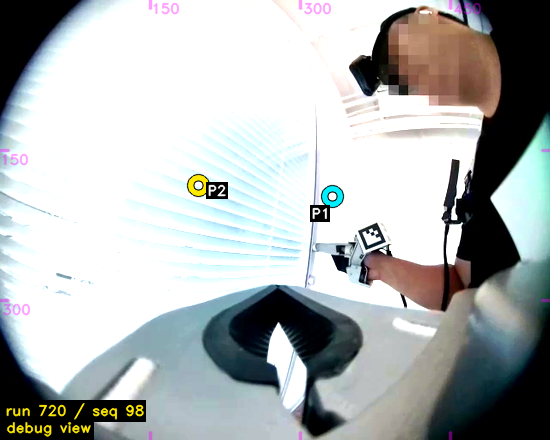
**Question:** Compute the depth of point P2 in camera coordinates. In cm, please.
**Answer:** 17.9

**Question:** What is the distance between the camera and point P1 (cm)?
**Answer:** 65.4

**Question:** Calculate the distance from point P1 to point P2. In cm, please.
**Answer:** 63.5

